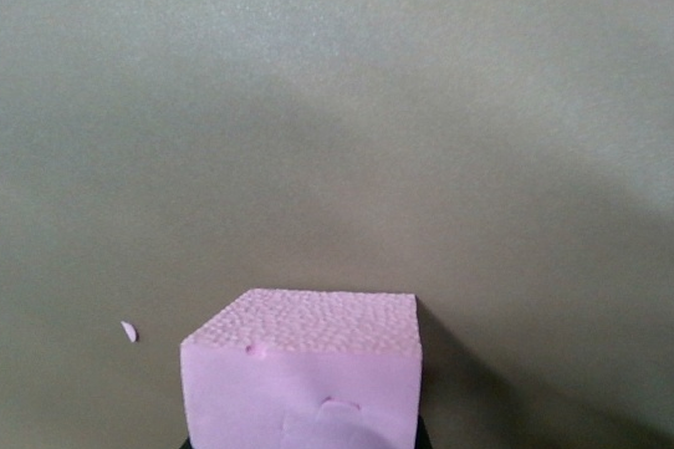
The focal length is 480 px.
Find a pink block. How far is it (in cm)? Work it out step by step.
Location: (302, 379)
Endpoints: (188, 426), (414, 426)
Apparent size = 414 - 188 = 226 px
Actual size ≈ 5.4 cm
Depth = focal length · actual size / apparent size = 480 · 5.4 / 226 = 11.5 cm
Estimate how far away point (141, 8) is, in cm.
16.1
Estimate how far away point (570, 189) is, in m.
0.15
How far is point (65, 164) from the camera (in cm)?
17.7
